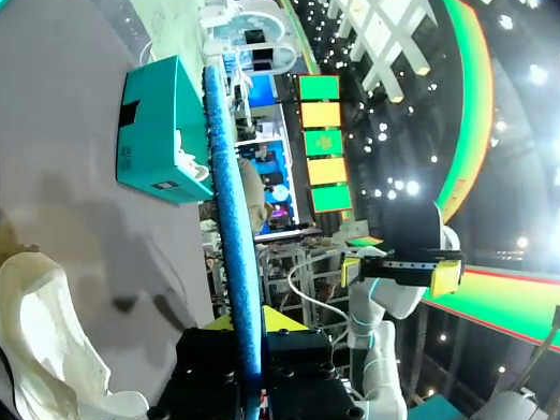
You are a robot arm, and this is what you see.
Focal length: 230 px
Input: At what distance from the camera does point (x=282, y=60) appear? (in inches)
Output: 220.3
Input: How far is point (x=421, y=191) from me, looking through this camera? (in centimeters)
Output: 496.0
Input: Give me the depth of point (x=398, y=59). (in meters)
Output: 4.716
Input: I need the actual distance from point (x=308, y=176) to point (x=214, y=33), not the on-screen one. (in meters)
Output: 5.475
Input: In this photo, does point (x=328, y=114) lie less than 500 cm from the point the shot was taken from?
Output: no
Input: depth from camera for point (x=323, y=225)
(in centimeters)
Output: 780.8
